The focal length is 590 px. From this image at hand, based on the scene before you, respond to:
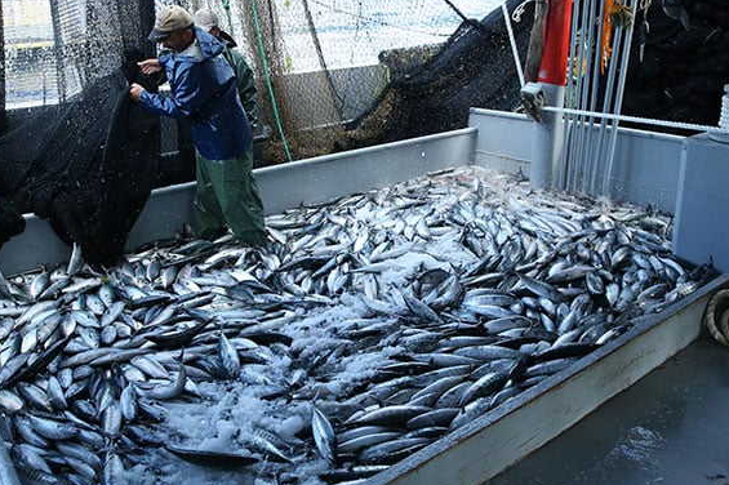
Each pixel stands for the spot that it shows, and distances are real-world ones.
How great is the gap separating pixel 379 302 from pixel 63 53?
340cm

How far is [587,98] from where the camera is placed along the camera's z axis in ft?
24.6

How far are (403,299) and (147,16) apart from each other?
11.4ft

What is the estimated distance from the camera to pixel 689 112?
25.4 feet

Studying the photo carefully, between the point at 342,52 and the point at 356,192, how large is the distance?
5.95ft

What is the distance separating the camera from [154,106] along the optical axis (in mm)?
5029

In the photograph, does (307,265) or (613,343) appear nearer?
(613,343)

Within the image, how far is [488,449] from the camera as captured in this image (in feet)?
8.33

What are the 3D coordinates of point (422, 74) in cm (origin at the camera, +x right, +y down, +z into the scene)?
(78, -224, 789)

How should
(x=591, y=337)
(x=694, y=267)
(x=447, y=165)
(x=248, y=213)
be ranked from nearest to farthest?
1. (x=591, y=337)
2. (x=694, y=267)
3. (x=248, y=213)
4. (x=447, y=165)

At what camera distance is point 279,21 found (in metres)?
6.91

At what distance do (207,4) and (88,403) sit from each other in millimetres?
4366

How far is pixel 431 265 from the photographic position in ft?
17.2

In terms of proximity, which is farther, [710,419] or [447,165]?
[447,165]

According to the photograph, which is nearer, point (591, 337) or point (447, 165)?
point (591, 337)

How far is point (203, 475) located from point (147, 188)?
3335 millimetres

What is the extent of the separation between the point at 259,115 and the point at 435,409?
4881 millimetres

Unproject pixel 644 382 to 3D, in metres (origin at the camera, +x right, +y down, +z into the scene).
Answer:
(1.58, 0.79, 3.28)

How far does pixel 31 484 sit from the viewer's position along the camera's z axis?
9.11 ft

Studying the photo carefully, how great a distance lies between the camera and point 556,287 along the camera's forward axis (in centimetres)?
469

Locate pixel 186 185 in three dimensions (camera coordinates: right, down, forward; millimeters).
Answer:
(-1780, -575, 6020)

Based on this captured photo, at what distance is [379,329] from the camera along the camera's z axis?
4.06 metres

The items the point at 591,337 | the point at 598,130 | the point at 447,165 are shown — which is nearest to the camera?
the point at 591,337
